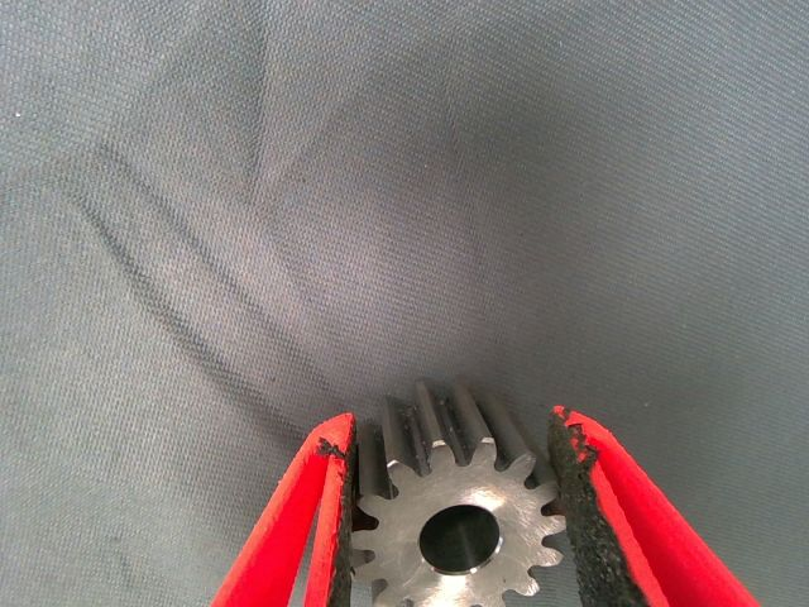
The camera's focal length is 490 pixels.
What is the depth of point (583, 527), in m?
0.07
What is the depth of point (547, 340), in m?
0.11
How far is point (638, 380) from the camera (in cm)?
11.7
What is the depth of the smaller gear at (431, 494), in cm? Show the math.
Real span ≈ 3.4 cm
Opposite edges: (360, 494), (556, 494)
Span in pixels = 556 - 360 = 196 px
Distance = focal length × real span / span in pixels = 490 × 3.4 / 196 = 8.5 cm
